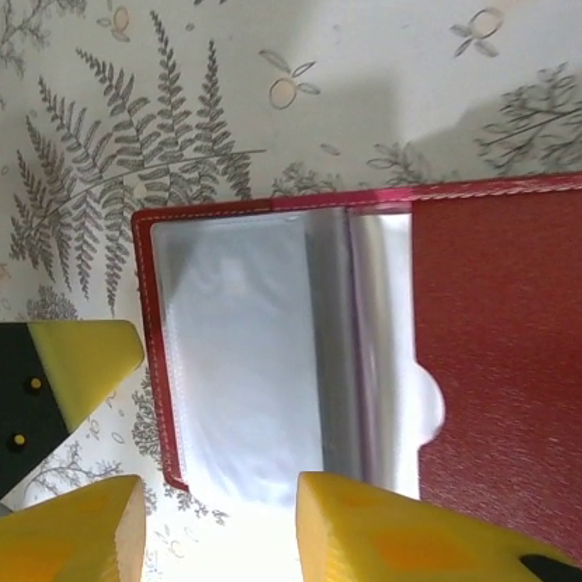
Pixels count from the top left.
Q: up or down in the cam view to aim at the red cover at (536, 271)
A) down B) up
A: B
Q: Would the gripper still be short of the card holder at (296, 375) after advancing 30 mm in the direction it points?
A) Yes B) No
A: A
Q: How far ahead, along the approach direction, is the red cover from the gripper fingers?
A) 16 mm B) 56 mm C) 30 mm
A: C
Q: Tell me the sideways offset of the red cover relative to the end effector.
A) right 63 mm B) left 63 mm
A: A
Q: Is the arm lined up on the card holder at (296, 375), give or take 47 mm?
A) No B) Yes
A: B
